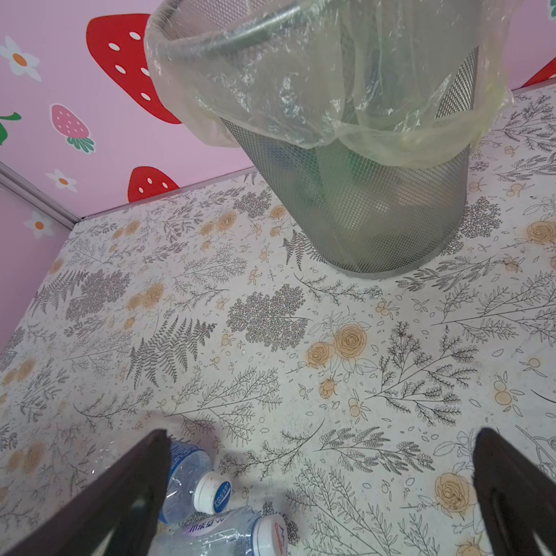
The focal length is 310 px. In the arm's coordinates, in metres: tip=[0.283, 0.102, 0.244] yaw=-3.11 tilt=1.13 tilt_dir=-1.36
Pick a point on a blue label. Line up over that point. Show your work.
Blue label: pixel (223, 493)
Where the gripper would land: (417, 494)
Gap right in the image ≈ -0.180 m
Gap up in the image ≈ 0.001 m
Image right, in the arm's axes = (cos(yaw), sin(yaw)) = (cos(-3.11), sin(-3.11)) = (-1.000, -0.032)
Image up, in the arm's axes = (-sin(yaw), cos(yaw)) = (0.032, -1.000)
Move = gap right * image right + gap up * image up = -0.180 * (-1.000, -0.032) + 0.001 * (0.032, -1.000) = (0.180, 0.005) m
Target = tip + move = (0.283, 0.102) + (0.180, 0.005) = (0.463, 0.107) m
Length of the move = sqrt(0.180^2 + 0.005^2) = 0.180 m
Lined up to begin with (within 0.02 m)? 0.180 >= 0.02, so no
